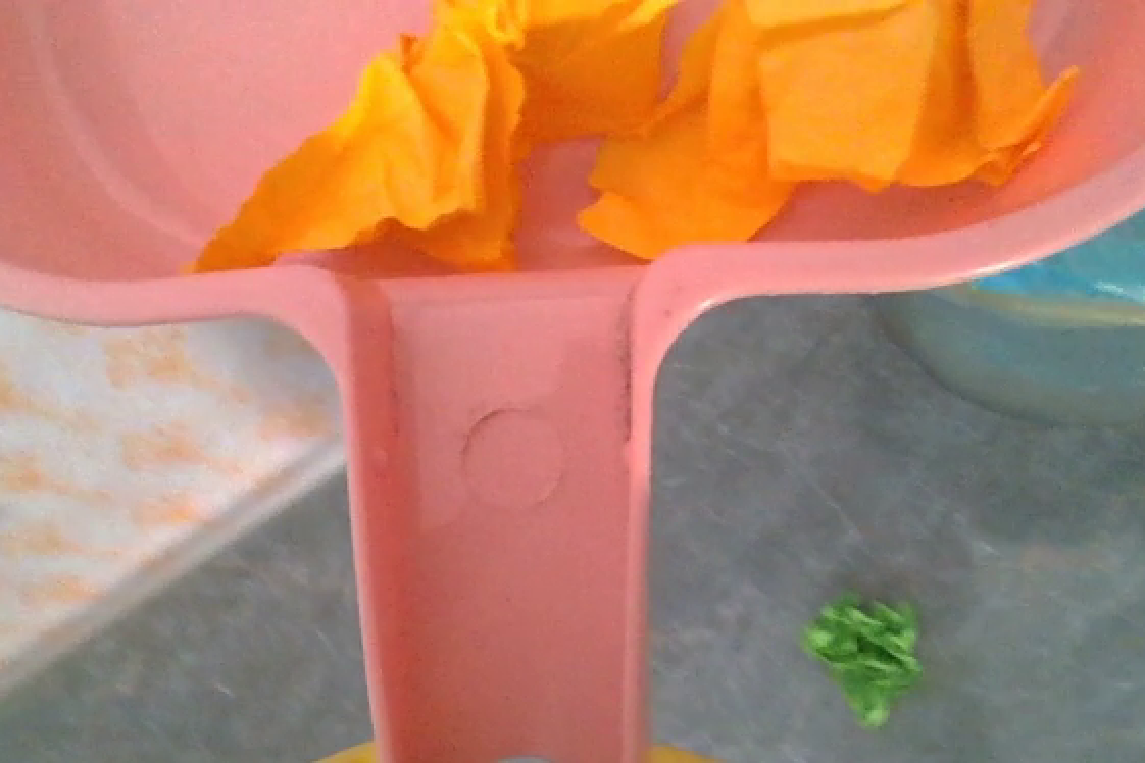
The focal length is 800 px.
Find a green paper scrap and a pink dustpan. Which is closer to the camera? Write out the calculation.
Green paper scrap: at (864, 641), depth ≈ 39.7 cm
Pink dustpan: at (66, 147), depth ≈ 9.4 cm
Depths: 9.4 < 39.7
Closer: pink dustpan
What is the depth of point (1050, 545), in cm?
39.0
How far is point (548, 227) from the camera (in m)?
0.105
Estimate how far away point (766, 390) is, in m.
0.469
